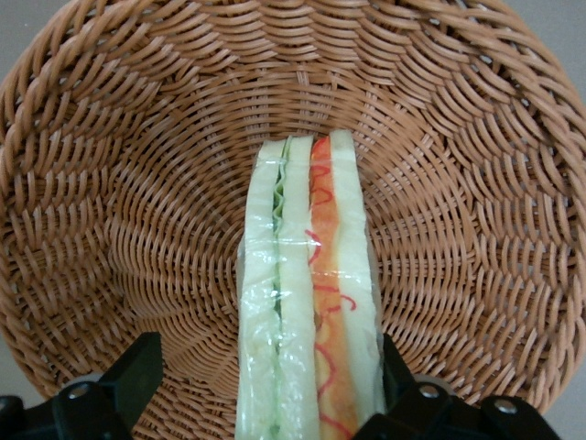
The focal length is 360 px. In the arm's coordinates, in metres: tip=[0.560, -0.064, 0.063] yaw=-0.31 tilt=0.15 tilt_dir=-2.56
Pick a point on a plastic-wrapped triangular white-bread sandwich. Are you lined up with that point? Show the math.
Plastic-wrapped triangular white-bread sandwich: pixel (307, 303)
Going straight down, the gripper lands at: (269, 338)
Offset right in the picture ≈ 0.019 m
Offset up in the picture ≈ 0.035 m
Picture right, in the arm's axes = (cos(yaw), sin(yaw)) = (cos(-0.31), sin(-0.31)) = (0.952, -0.305)
Picture up, in the arm's axes = (-sin(yaw), cos(yaw)) = (0.305, 0.952)
Move = offset right * picture right + offset up * picture up = 0.019 * (0.952, -0.305) + 0.035 * (0.305, 0.952) = (0.029, 0.028) m
New position = tip + move = (0.560, -0.064) + (0.029, 0.028) = (0.589, -0.036) m
Distance to move = sqrt(0.029^2 + 0.028^2) = 0.040 m
Lined up (within 0.02 m)? 0.040 >= 0.02, so no
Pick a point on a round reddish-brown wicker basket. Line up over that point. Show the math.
Round reddish-brown wicker basket: pixel (111, 183)
Going straight down, the gripper lands at: (269, 338)
Offset right in the picture ≈ -0.096 m
Offset up in the picture ≈ 0.064 m
Picture right, in the arm's axes = (cos(yaw), sin(yaw)) = (cos(-0.31), sin(-0.31)) = (0.952, -0.305)
Picture up, in the arm's axes = (-sin(yaw), cos(yaw)) = (0.305, 0.952)
Move = offset right * picture right + offset up * picture up = -0.096 * (0.952, -0.305) + 0.064 * (0.305, 0.952) = (-0.072, 0.090) m
New position = tip + move = (0.560, -0.064) + (-0.072, 0.090) = (0.488, 0.026) m
Distance to move = sqrt((-0.072)^2 + 0.090^2) = 0.115 m
Lined up before moving (within 0.02 m)? 0.115 >= 0.02, so no
